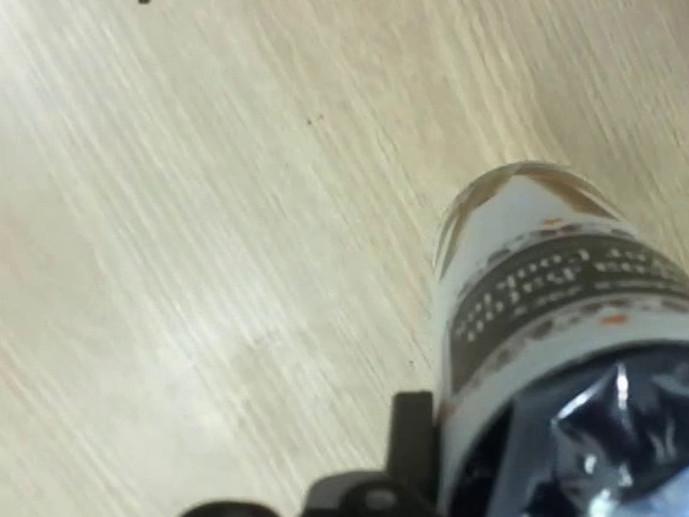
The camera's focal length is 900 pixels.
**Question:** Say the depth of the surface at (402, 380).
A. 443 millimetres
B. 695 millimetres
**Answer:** A. 443 millimetres

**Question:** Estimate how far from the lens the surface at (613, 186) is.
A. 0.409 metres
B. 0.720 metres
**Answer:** A. 0.409 metres

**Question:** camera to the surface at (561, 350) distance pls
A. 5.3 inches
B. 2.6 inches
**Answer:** A. 5.3 inches

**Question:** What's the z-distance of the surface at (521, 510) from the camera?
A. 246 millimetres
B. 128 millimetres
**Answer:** B. 128 millimetres

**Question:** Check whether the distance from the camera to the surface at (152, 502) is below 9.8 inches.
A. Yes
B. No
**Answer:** B. No

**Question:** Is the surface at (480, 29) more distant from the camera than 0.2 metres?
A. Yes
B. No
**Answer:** A. Yes

